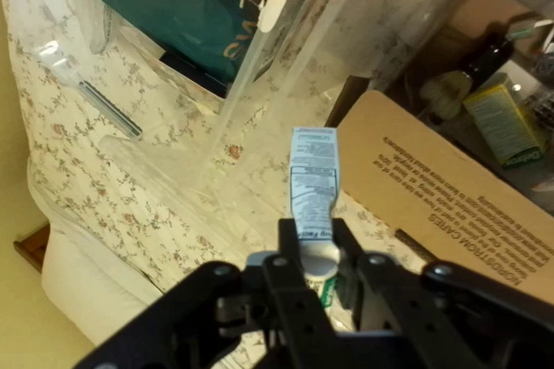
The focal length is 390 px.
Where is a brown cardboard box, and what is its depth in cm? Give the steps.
Position in the image: (419, 183)
Opposite edges: (434, 255), (492, 175)
Size in the image = √((492 − 434)² + (255 − 175)²) = 99 px
Physical size ≈ 9.5 cm
Depth = focal length × physical size ÷ size in the image = 390 × 9.5 ÷ 99 = 37.4 cm
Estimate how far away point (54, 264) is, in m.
1.571
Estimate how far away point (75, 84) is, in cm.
100.5
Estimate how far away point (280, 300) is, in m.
0.103
